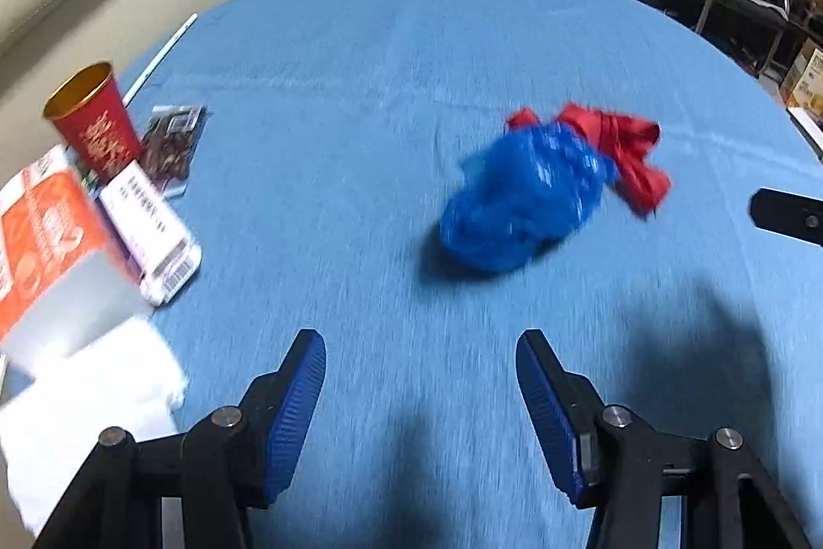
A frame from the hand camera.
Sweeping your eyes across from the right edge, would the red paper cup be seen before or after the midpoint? after
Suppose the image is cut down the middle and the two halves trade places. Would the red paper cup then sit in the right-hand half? yes
